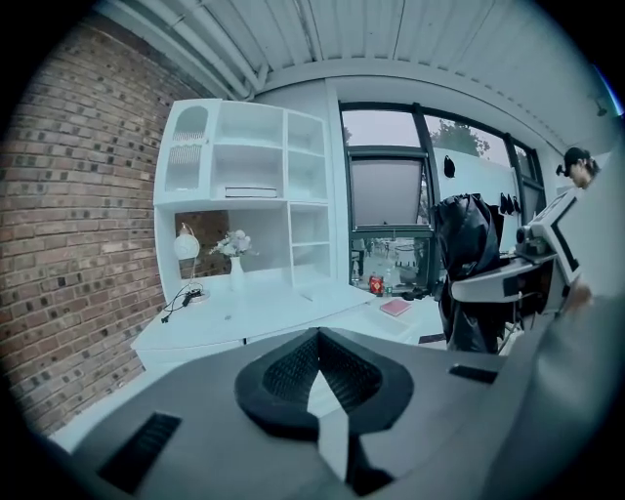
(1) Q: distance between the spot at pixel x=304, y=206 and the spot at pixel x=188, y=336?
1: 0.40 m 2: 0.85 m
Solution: 2: 0.85 m
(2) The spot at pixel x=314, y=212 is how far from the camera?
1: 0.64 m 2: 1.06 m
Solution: 2: 1.06 m
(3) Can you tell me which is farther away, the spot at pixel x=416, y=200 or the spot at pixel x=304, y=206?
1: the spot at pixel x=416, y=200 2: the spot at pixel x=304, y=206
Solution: 1: the spot at pixel x=416, y=200
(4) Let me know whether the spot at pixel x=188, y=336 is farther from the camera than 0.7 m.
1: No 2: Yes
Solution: 1: No
